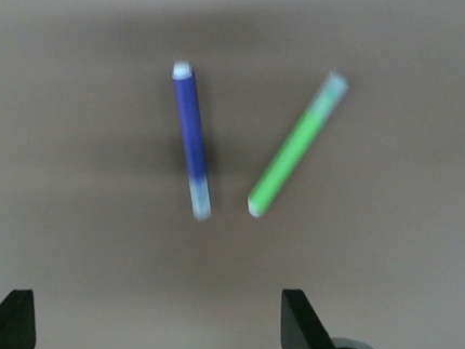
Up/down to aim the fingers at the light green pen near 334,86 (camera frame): Up.
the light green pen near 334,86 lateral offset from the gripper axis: Right 5 inches.
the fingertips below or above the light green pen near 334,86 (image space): Below.
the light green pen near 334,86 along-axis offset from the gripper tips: 6 inches.
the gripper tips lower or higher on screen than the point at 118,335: Higher.
